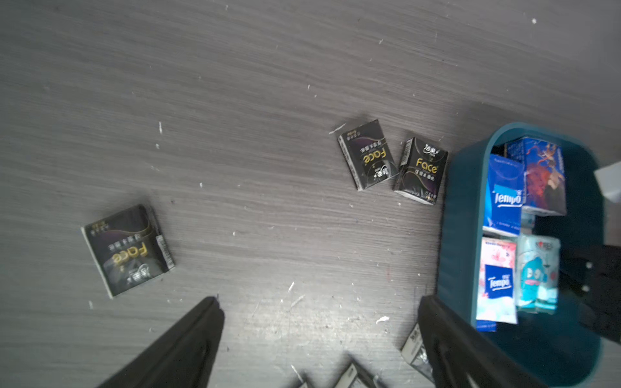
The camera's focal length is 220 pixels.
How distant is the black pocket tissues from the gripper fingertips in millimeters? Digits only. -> 174
